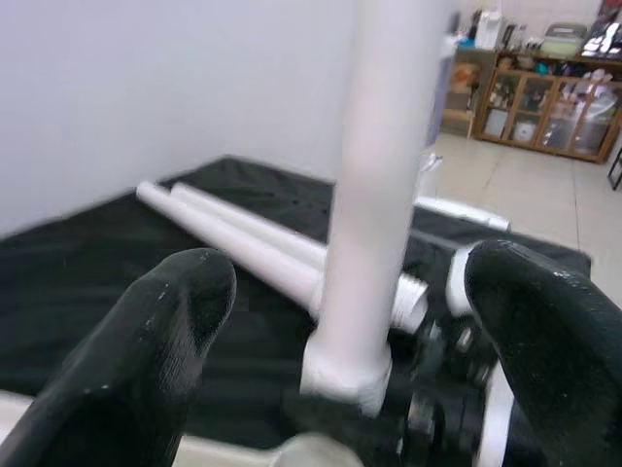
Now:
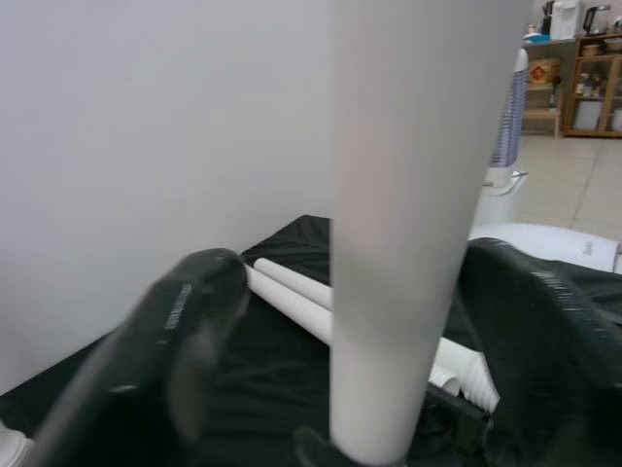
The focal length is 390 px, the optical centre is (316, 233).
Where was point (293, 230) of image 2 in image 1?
[216, 169]
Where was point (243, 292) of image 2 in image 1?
on the gripper
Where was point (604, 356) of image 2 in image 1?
on the gripper
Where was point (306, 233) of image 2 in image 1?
[230, 173]
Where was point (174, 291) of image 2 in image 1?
on the gripper
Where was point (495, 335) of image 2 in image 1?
on the gripper
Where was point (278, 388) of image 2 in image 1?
hidden
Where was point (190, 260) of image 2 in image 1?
on the gripper
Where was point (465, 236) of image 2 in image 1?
on the gripper
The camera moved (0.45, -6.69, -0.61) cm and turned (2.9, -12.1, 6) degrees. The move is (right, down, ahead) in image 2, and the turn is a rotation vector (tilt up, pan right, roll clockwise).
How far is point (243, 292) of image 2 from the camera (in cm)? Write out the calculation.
Same point in image 1: it moves with the camera, so can't triangulate
Estimated depth ≈ 10.0 cm
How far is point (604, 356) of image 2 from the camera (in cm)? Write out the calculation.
Same point in image 1: it moves with the camera, so can't triangulate
Estimated depth ≈ 5.7 cm
